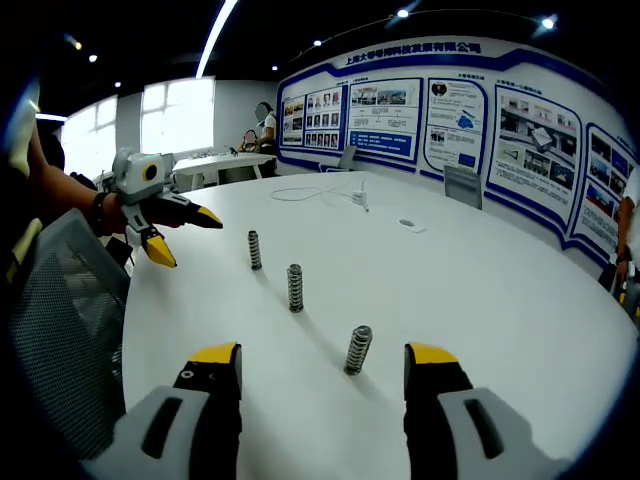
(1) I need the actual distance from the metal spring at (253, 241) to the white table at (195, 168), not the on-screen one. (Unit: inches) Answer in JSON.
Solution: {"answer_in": 81.4}
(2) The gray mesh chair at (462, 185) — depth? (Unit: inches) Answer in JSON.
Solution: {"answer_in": 48.5}
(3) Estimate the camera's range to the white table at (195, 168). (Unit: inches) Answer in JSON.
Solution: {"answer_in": 69.0}
